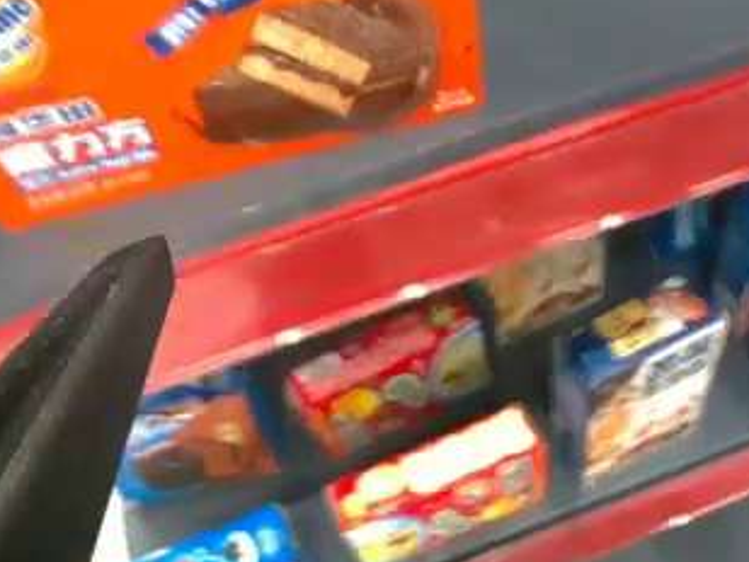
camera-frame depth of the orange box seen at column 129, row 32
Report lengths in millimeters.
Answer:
223 mm, roughly.
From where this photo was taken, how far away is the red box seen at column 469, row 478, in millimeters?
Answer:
Roughly 539 mm from the viewpoint.
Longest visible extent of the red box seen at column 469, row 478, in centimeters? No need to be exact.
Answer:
I'd guess 15 cm.
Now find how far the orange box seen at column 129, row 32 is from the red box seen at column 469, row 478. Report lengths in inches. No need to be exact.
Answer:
approx 15 in
